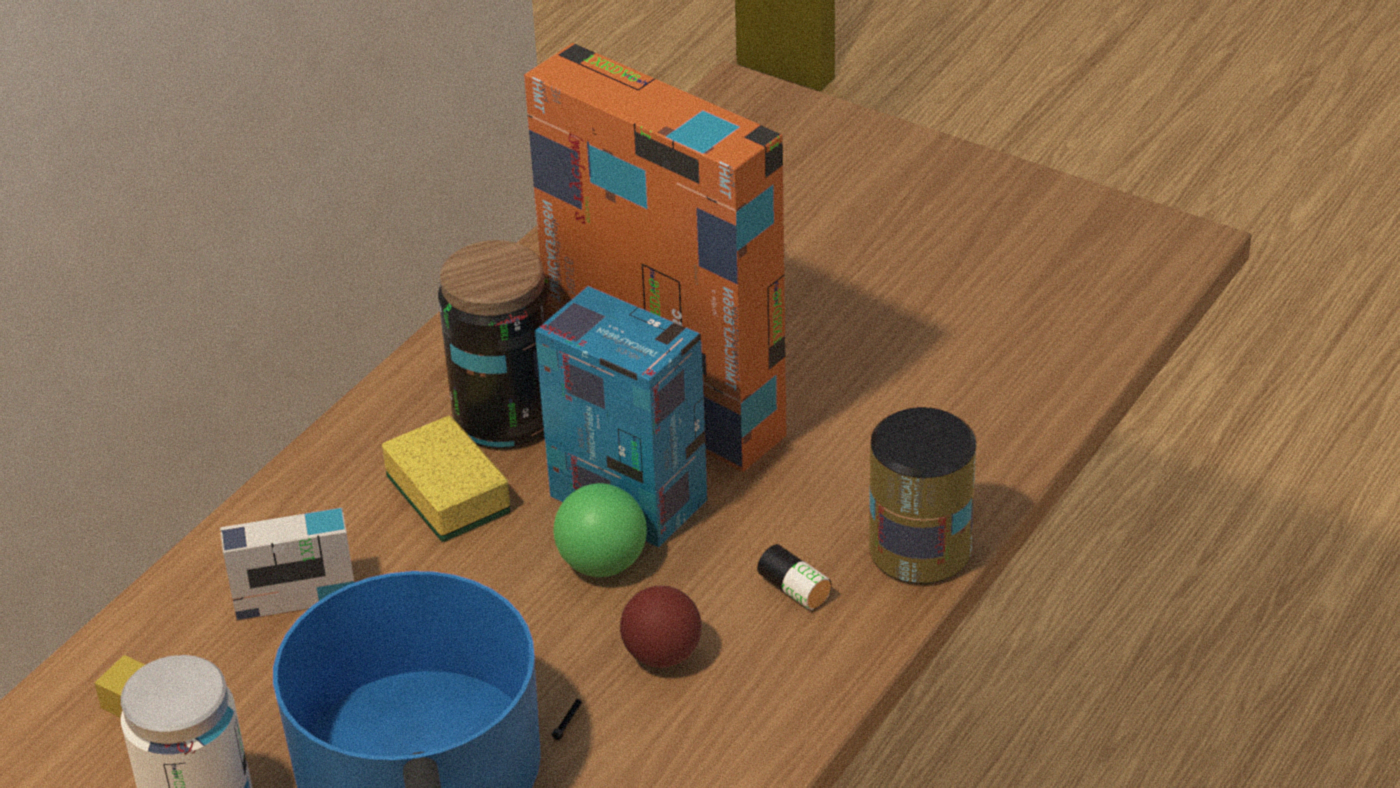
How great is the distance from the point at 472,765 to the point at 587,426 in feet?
1.027

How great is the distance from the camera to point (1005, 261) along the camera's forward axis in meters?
2.197

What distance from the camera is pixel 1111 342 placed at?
2.112 metres

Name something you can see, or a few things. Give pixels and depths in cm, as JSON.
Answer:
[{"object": "box", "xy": [624, 407], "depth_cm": 187.8}, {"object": "jar", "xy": [183, 726], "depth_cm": 166.2}]

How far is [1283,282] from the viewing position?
3.677 metres

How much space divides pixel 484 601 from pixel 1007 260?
62.1 centimetres

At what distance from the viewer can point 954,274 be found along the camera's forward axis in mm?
2185

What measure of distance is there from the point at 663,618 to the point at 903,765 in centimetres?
126.0

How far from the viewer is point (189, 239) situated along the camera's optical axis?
7.300 feet

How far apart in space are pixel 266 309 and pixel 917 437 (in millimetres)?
730

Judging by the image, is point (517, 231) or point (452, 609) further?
point (517, 231)

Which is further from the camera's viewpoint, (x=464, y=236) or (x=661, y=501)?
(x=464, y=236)

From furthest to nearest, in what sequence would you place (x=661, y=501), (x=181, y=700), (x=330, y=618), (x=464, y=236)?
(x=464, y=236) > (x=661, y=501) > (x=330, y=618) > (x=181, y=700)

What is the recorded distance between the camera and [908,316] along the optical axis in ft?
7.037

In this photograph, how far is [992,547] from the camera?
1.937 metres

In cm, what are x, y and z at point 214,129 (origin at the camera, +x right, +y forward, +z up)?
(-40.1, 220.4, 21.8)

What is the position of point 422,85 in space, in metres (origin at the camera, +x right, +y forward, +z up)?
(-0.254, 2.442, 0.282)

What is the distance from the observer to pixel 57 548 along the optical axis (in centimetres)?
221.3
